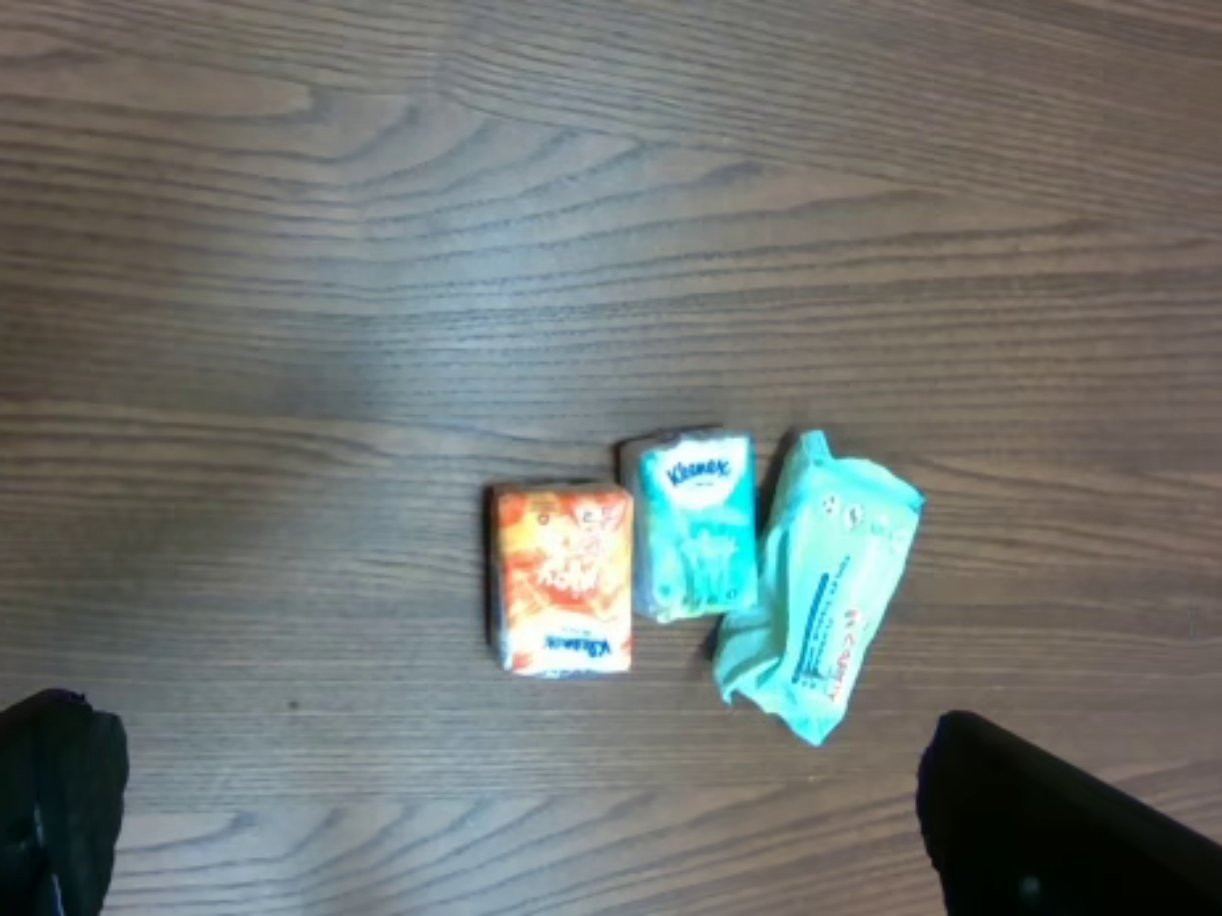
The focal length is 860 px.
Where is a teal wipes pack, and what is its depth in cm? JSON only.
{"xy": [843, 516], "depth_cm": 36.8}
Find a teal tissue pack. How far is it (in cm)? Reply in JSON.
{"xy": [684, 471], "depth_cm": 34.0}
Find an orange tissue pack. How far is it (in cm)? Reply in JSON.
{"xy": [560, 529], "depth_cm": 32.8}
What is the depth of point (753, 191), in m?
0.36
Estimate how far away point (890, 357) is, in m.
0.39
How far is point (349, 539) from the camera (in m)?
0.34
